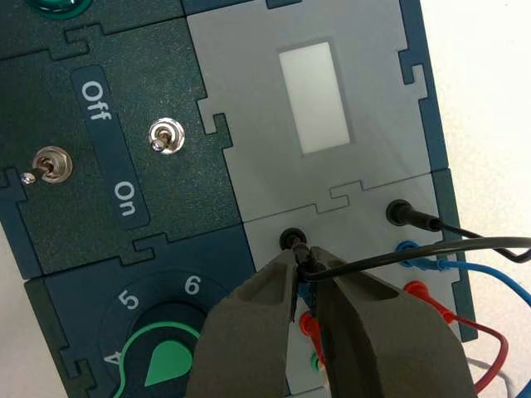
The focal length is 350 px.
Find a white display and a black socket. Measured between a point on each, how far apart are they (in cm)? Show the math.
White display: pixel (316, 98), depth ≈ 16.9 cm
Black socket: pixel (403, 214), depth ≈ 17.3 cm
Gap in the image plane ≈ 7.1 cm
Depth gap = 17.3 - 16.9 = 0.4 cm
Distance = √(gap in the image plane² + depth gap²) = √(7.1² + 0.4²) = 7.1 cm
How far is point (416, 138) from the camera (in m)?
0.175
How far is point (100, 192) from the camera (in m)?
0.166
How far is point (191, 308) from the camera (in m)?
0.175
